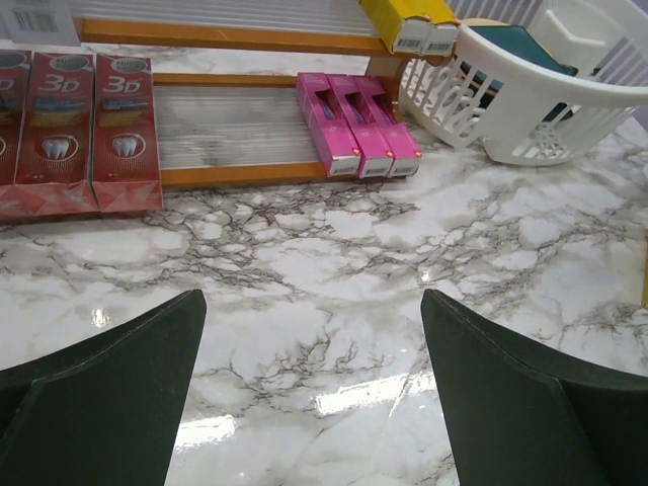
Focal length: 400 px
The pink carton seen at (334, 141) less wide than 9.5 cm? Yes.
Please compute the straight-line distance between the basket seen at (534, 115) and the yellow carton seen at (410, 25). ~23.2 cm.
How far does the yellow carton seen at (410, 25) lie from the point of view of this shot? ~36.5 cm.
